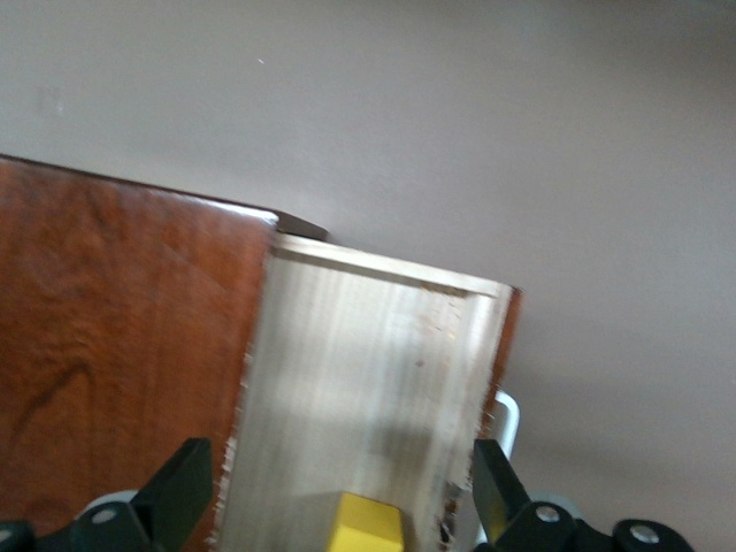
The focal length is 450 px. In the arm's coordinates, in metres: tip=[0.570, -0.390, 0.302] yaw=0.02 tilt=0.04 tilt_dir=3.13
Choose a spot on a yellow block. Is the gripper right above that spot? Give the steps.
Yellow block: at (370, 523)
Where the gripper would land: (367, 337)
Offset right in the picture ~ 0.001 m
Offset up in the picture ~ -0.134 m
Picture right, in the arm's axes = (cos(yaw), sin(yaw)) = (cos(0.02), sin(0.02)) = (1.000, 0.020)
Picture up, in the arm's axes = (-sin(yaw), cos(yaw)) = (-0.020, 1.000)
Move = offset right * picture right + offset up * picture up = 0.001 * (1.000, 0.020) + (-0.134) * (-0.020, 1.000) = (0.004, -0.134) m
Goal = tip + move = (0.570, -0.390) + (0.004, -0.134) = (0.574, -0.524) m
Distance to move = sqrt(0.004**2 + (-0.134)**2) = 0.134 m
Lined up (within 0.02 m)? 0.134 >= 0.02, so no
